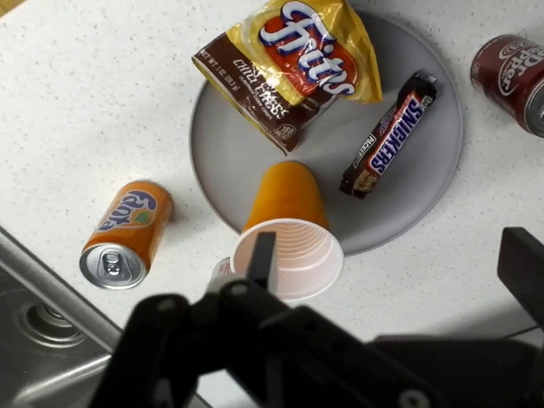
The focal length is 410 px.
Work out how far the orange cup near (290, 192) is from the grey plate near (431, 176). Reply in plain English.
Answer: The distance of the orange cup near (290, 192) from the grey plate near (431, 176) is about 6.6 inches.
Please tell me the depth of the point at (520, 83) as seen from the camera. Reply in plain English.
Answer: Looking through the camera, the point at (520, 83) is about 11.2 inches away.
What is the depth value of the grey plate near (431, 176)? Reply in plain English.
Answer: From the viewpoint of this photo, the grey plate near (431, 176) is 16.6 inches away.
